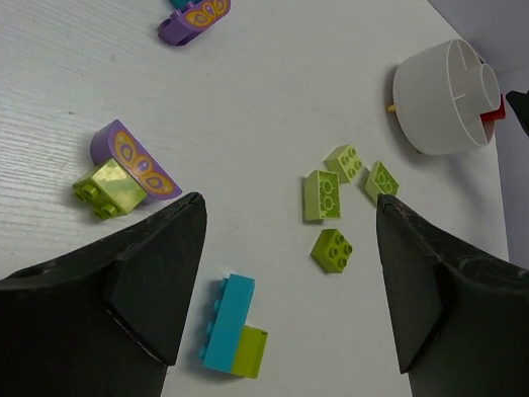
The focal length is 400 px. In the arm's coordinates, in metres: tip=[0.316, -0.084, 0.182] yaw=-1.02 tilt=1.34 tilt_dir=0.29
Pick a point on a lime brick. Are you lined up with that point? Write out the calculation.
Lime brick: at (333, 250)
Where the gripper would land if lowered straight down: (107, 241)
Gap right in the image ≈ 0.201 m
Gap up in the image ≈ 0.008 m, ignoring height (the point only appears below the landing spot because of the viewpoint)
Image right, in the arm's axes = (cos(yaw), sin(yaw)) = (cos(-1.02), sin(-1.02)) = (0.523, -0.852)
Image up, in the arm's axes = (-sin(yaw), cos(yaw)) = (0.852, 0.523)
Move = gap right * image right + gap up * image up = 0.201 * (0.523, -0.852) + 0.008 * (0.852, 0.523) = (0.112, -0.167) m
New position = tip + move = (0.316, -0.084) + (0.112, -0.167) = (0.428, -0.251) m
Distance to move = sqrt(0.112^2 + (-0.167)^2) = 0.201 m
Lined up (within 0.02 m)? 0.201 >= 0.02, so no
